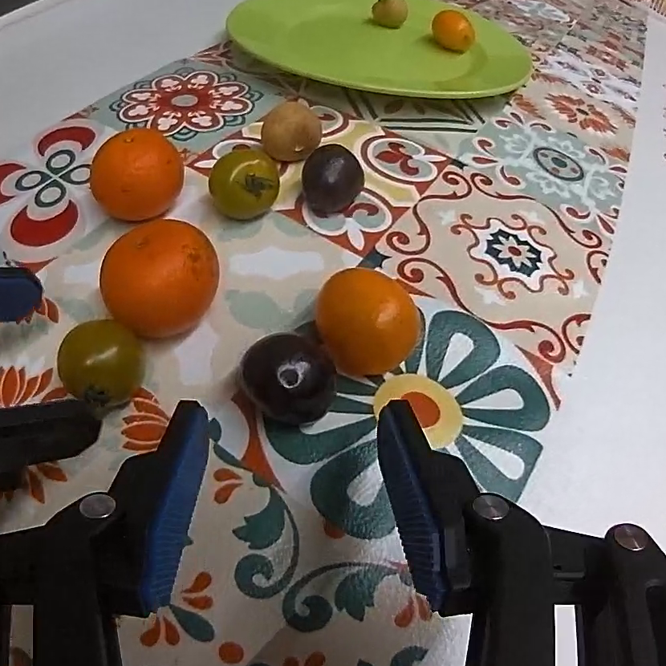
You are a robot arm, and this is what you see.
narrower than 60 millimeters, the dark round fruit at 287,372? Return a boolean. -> true
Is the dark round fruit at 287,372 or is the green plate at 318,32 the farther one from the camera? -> green plate
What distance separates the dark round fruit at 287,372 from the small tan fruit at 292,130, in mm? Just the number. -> 124
